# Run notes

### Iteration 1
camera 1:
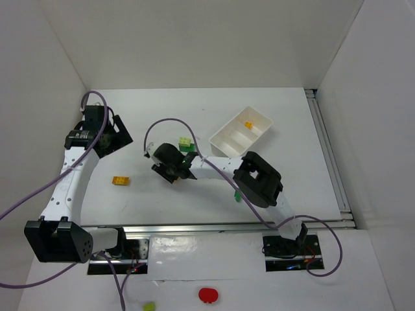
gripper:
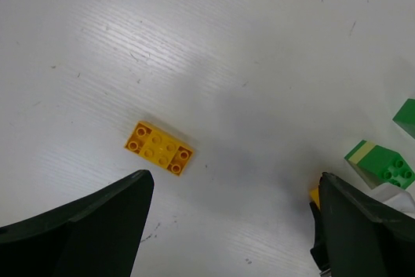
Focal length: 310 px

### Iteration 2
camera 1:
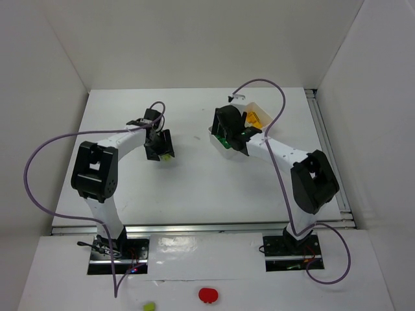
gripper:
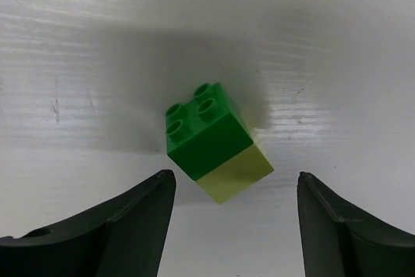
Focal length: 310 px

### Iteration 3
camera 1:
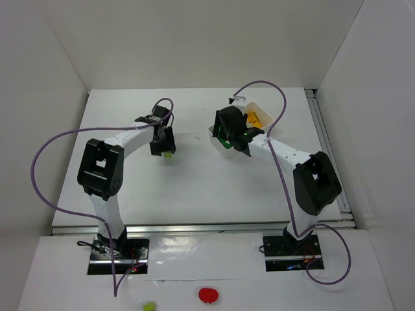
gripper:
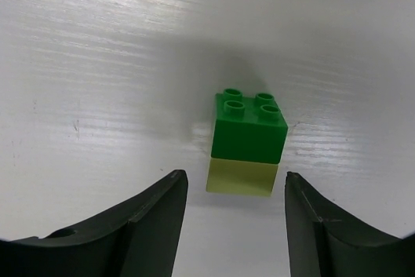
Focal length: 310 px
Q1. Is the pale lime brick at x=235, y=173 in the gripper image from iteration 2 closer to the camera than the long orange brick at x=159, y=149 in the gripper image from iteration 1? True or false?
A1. true

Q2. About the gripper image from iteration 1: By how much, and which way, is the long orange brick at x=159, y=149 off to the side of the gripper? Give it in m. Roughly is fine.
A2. 0.08 to the left

